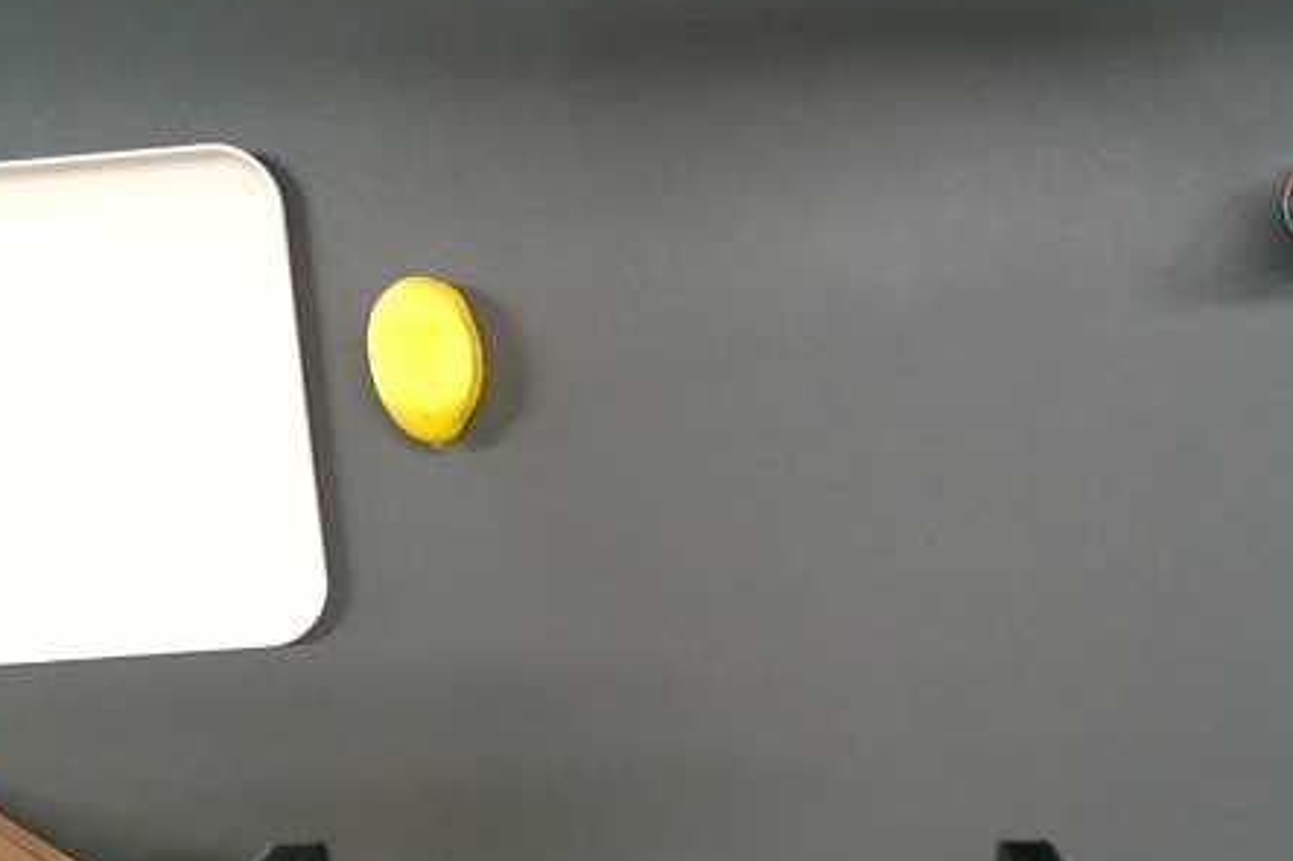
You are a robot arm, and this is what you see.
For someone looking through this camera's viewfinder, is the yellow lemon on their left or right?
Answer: left
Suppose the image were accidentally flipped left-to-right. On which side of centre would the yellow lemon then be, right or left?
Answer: right
